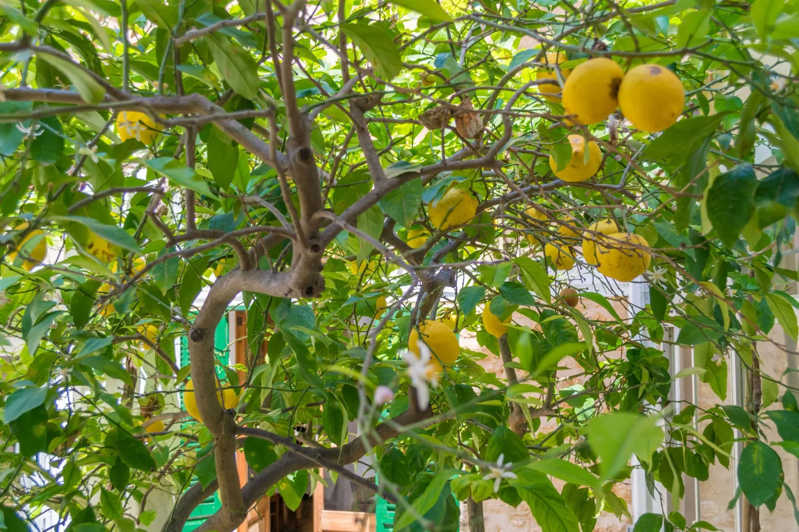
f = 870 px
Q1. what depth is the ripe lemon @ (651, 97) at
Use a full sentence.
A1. The distance between the camera and the ripe lemon @ (651, 97) comes out to 851 mm.

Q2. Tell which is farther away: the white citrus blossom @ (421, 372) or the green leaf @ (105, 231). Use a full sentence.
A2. Checking the white citrus blossom @ (421, 372) against the green leaf @ (105, 231), the farther from the camera turns out to be the green leaf.

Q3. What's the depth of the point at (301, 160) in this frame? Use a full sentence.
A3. The point at (301, 160) lies at roughly 990 mm from the camera.

